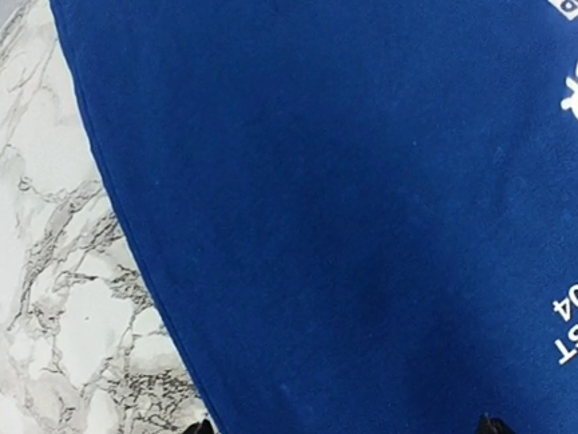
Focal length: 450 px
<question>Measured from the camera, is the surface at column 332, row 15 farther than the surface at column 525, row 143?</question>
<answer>Yes.</answer>
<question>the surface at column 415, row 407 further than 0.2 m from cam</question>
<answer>No.</answer>
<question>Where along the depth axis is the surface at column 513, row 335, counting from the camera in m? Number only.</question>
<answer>0.118</answer>
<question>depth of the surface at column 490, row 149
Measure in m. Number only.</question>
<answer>0.129</answer>
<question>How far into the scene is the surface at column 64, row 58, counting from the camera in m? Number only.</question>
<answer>0.225</answer>
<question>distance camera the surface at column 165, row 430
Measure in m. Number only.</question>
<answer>0.167</answer>
